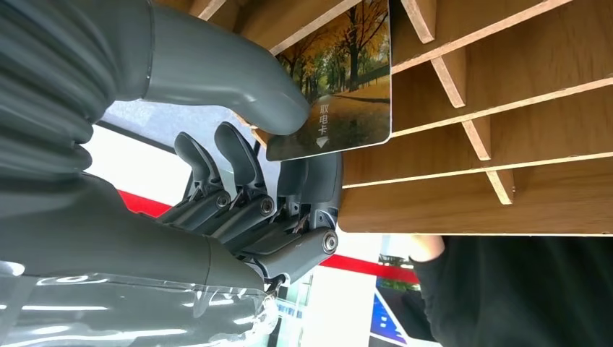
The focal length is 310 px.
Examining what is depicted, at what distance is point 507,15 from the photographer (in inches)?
3.10

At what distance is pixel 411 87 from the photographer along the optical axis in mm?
125

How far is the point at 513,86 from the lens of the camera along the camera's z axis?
94 mm

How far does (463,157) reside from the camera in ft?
0.404

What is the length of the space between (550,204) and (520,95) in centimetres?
5.6

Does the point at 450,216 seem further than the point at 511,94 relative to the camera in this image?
Yes

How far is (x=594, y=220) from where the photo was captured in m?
0.110

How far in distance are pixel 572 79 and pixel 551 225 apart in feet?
0.200

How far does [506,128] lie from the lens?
11.6 cm

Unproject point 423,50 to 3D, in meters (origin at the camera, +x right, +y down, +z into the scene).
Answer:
(0.036, -0.038, 0.094)

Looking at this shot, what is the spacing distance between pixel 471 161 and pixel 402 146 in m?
0.034

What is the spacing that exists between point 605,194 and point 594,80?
0.055 m

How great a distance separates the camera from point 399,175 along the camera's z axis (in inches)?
5.62

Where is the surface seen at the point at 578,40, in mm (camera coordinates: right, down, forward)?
(76, -38, 85)

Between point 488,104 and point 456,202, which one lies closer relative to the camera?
point 488,104

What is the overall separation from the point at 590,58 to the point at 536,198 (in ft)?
0.202

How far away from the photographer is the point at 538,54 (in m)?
0.092

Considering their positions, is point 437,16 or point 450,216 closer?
point 437,16

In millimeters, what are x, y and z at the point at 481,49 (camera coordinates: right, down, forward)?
(61, -44, 107)

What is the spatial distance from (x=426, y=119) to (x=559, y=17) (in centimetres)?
4.6

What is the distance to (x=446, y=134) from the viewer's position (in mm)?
133
